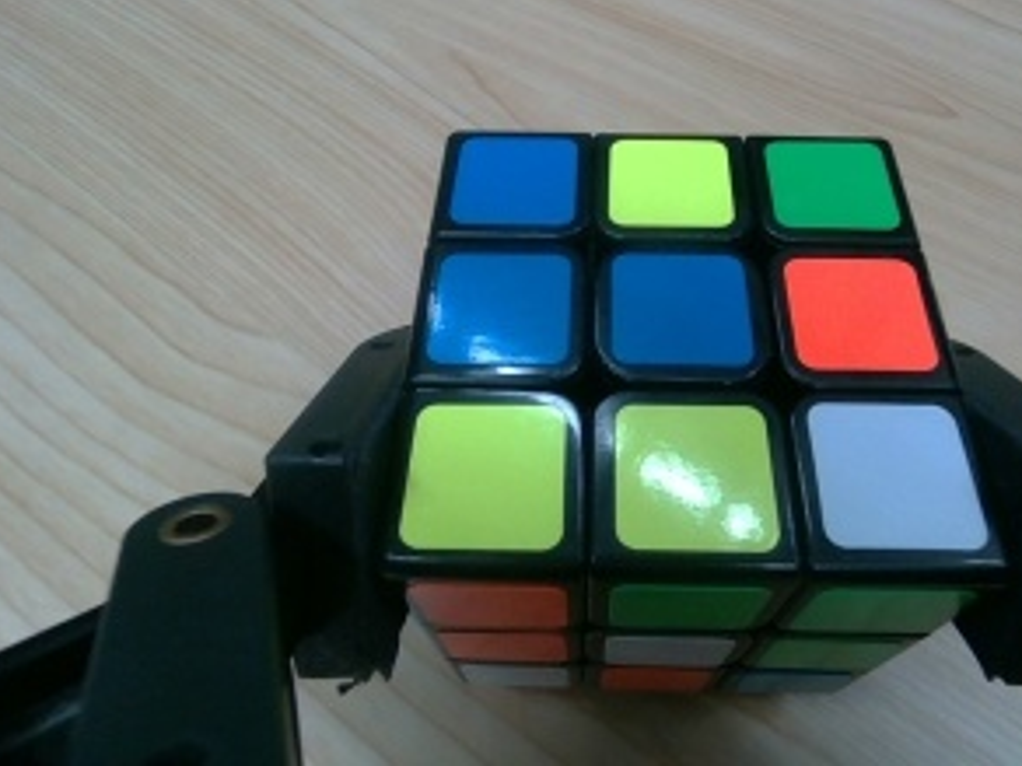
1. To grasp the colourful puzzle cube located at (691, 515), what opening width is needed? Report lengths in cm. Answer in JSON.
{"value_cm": 5.4}
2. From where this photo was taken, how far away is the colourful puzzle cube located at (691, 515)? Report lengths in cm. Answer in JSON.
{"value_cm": 6.8}
